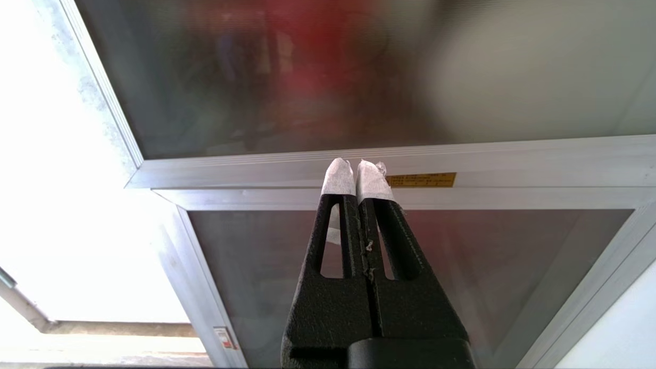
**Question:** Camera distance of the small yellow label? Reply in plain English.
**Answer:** From the lens, the small yellow label is about 370 mm away.

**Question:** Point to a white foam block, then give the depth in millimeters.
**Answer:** I can't spot any white foam block.

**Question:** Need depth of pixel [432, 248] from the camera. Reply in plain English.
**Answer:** The depth of pixel [432, 248] is 449 mm.

